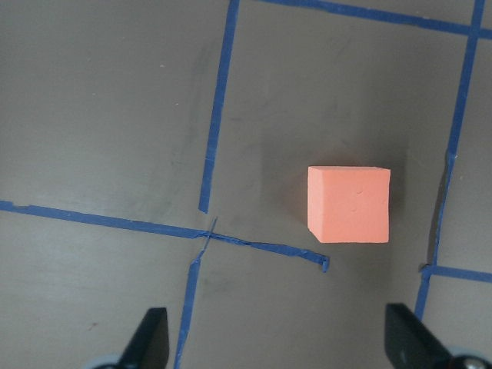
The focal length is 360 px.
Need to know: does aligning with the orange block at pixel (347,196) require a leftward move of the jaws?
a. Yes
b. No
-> b
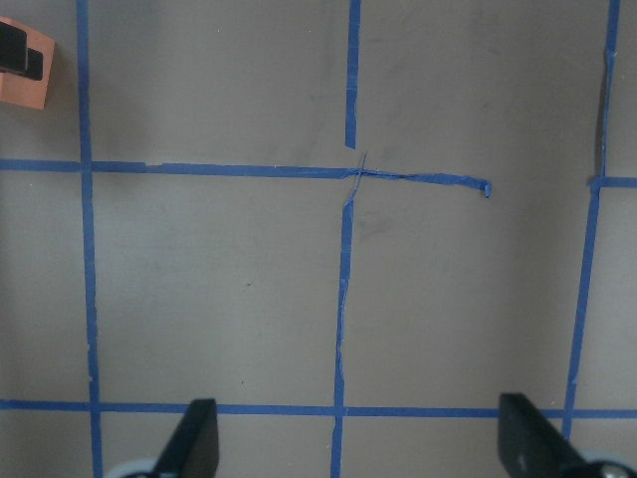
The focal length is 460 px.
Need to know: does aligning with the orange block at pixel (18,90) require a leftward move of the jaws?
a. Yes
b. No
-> a
